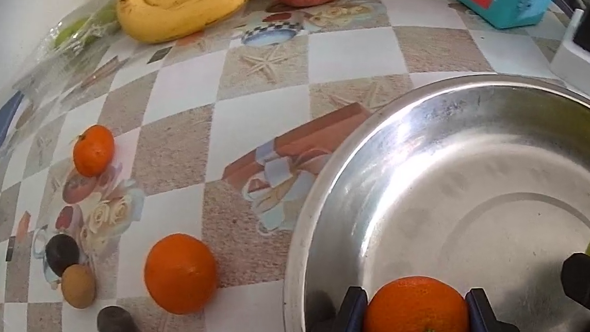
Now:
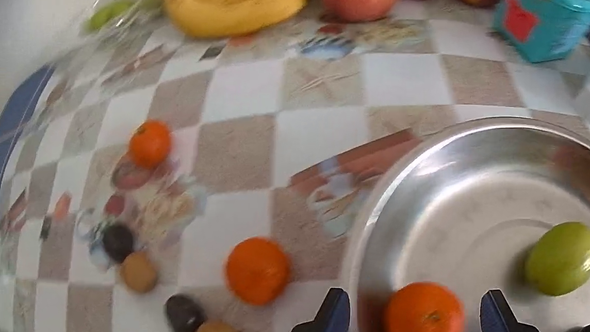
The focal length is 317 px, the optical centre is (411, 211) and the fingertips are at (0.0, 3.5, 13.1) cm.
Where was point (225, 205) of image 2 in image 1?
[160, 206]
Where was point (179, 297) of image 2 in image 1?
[110, 311]
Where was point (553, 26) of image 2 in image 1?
out of view
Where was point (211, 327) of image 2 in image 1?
out of view
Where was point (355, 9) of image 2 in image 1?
out of view
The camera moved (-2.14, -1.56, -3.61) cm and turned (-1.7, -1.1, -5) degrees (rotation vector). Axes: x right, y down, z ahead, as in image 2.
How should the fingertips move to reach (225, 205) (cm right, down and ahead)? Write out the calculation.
In image 1: (160, 206)
Lens distortion: too large to triangulate
Depth by eye ≈ 17.8 cm
Right of the camera ≈ -11.9 cm
Down from the camera ≈ -0.4 cm
Offset = (right, down, depth) - fingertips = (-11.9, -0.4, 17.8) - (0.0, 3.5, 13.1) = (-11.9, -3.9, 4.7) cm
Between the fingers? no
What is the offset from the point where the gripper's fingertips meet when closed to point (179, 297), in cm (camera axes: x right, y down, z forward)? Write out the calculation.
In image 1: (110, 311)
Lens distortion: too large to triangulate
Depth by eye ≈ 13.8 cm
Right of the camera ≈ -13.0 cm
Down from the camera ≈ 4.8 cm
Offset = (right, down, depth) - fingertips = (-13.0, 4.8, 13.8) - (0.0, 3.5, 13.1) = (-13.0, 1.3, 0.7) cm
Between the fingers? no
